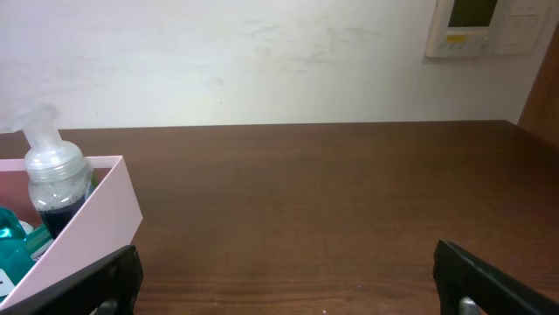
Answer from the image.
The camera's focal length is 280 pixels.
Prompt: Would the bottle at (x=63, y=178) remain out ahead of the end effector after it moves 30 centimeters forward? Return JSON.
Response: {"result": false}

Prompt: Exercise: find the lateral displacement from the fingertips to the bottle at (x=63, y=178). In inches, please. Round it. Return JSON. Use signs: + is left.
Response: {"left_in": 8}

